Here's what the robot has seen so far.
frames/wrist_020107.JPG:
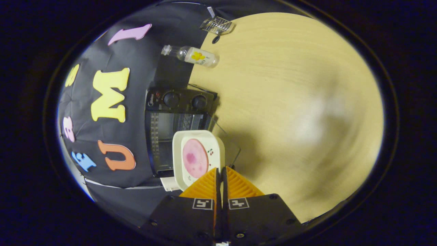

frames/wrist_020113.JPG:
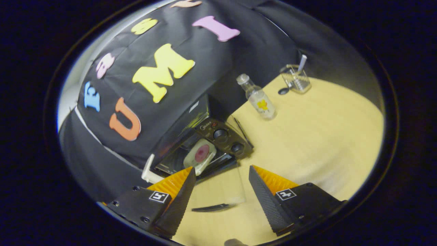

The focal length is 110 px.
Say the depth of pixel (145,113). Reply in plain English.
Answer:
Pixel (145,113) appears at a camera distance of 591 mm.
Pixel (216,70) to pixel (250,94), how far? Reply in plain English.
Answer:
Pixel (250,94) lies at a distance from pixel (216,70) of about 354 mm.
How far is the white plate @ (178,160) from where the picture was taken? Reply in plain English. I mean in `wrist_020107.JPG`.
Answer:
The distance between the lens and the white plate @ (178,160) is 237 mm.
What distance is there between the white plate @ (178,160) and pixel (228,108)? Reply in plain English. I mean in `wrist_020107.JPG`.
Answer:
The actual distance between the white plate @ (178,160) and pixel (228,108) is close to 198 mm.
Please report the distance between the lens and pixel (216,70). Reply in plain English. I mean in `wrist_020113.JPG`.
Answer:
The distance from the camera to pixel (216,70) is 547 mm.
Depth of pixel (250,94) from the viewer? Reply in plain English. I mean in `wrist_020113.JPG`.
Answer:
Pixel (250,94) has a depth from the camera of 318 mm.
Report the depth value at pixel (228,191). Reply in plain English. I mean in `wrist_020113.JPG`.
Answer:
Pixel (228,191) appears at a camera distance of 257 mm.
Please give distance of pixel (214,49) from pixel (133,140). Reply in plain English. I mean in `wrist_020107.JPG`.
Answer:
The vector from pixel (214,49) to pixel (133,140) has a length of 753 mm.
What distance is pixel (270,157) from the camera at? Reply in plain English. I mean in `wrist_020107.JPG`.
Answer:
Measured from the camera, pixel (270,157) is 191 mm away.
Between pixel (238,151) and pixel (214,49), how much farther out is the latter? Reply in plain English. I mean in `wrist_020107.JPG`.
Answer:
The extra depth of pixel (214,49) over pixel (238,151) is 71 mm.
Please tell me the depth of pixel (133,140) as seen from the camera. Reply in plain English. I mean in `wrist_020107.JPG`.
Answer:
Looking through the camera, pixel (133,140) is about 554 mm away.
